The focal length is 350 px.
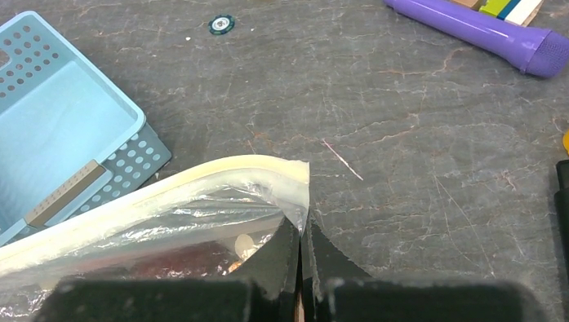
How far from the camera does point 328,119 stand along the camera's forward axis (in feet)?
1.375

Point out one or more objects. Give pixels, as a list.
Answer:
- pale zipper strip (164, 187)

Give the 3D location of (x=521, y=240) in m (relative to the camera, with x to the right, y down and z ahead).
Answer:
(0.221, 0.074, 0.312)

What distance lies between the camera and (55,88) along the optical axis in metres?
0.534

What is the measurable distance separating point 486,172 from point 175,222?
1.036 ft

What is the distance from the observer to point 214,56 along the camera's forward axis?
507 millimetres

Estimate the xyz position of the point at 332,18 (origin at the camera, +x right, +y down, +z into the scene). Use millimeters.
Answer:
(68, -200, 499)

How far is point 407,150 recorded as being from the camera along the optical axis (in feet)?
1.243

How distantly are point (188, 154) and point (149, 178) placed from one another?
0.054 metres

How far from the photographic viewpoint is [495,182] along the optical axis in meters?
0.342

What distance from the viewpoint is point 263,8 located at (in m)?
0.537

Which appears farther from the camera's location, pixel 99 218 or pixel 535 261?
pixel 535 261

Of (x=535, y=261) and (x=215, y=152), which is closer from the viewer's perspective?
(x=535, y=261)

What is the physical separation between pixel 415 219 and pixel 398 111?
133 mm

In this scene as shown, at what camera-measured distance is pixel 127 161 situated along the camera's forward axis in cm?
38.2

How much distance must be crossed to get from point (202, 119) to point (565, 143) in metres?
0.408

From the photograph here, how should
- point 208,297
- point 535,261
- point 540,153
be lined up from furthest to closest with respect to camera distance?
1. point 540,153
2. point 535,261
3. point 208,297

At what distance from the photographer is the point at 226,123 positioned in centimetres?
44.5
